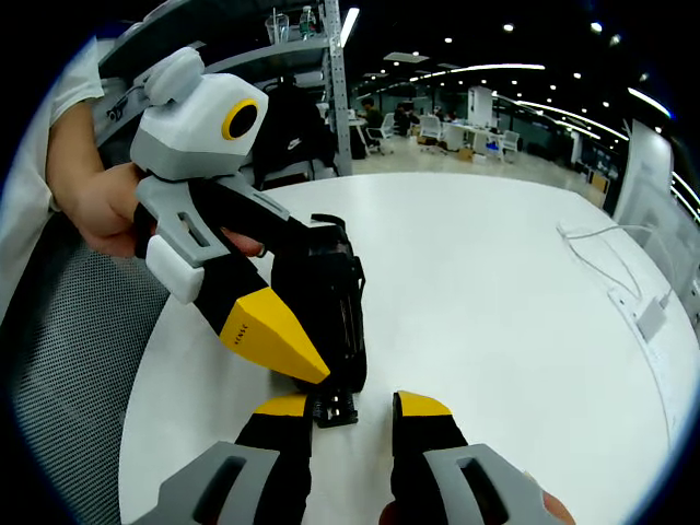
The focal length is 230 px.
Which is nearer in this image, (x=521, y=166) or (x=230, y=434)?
(x=230, y=434)

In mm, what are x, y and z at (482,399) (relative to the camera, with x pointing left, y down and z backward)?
(-88, 82, -123)

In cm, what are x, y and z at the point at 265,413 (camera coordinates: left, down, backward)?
(3.6, 5.6, -7.9)

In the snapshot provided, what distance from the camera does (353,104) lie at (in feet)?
14.201

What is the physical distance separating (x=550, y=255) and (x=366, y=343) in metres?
0.285

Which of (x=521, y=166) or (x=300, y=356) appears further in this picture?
(x=521, y=166)

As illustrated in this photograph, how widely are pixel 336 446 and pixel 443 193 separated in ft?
1.304

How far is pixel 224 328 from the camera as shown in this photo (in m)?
0.080

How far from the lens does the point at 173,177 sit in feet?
0.266

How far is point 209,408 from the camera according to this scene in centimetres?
12.3

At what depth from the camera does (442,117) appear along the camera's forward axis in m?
4.142

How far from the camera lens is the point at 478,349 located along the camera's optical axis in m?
0.152

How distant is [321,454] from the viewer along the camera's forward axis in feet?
0.348

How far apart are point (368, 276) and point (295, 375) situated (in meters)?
0.138

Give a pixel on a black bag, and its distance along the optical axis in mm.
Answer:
(328, 291), 111 mm

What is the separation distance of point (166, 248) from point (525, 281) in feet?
0.958

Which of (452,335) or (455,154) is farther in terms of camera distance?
(455,154)

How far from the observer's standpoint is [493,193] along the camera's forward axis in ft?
1.258

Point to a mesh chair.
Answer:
(66,351)
